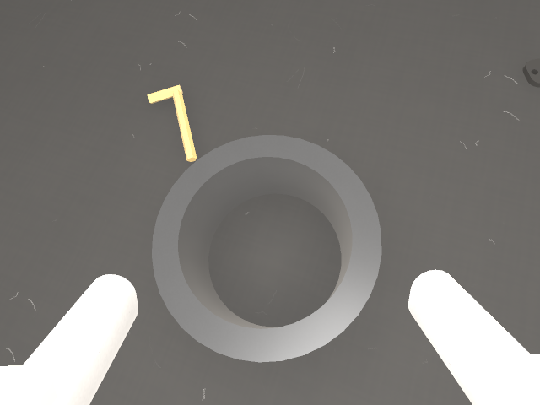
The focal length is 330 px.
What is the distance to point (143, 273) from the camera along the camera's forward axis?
193 mm

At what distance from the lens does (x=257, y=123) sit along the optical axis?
21.9 centimetres

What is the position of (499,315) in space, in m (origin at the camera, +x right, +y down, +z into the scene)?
(0.115, 0.057, 0.166)

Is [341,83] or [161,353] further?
[341,83]

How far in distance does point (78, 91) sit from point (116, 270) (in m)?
0.142

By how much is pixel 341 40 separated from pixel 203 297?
7.79 inches

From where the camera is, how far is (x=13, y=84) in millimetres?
255

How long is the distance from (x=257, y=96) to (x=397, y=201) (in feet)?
0.377

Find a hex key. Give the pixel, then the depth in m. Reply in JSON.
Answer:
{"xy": [180, 116], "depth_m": 0.220}

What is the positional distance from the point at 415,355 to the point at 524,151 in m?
0.134

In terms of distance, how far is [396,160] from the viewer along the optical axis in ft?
0.655

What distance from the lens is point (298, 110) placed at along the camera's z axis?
21.9cm

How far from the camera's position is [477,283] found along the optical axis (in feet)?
0.563

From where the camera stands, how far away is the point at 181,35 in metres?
0.253

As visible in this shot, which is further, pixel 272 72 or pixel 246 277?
pixel 272 72

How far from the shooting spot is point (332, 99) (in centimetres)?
21.9

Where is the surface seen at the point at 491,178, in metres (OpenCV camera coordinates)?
(0.127, -0.014, 0.190)

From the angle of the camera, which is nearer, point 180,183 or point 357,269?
point 357,269
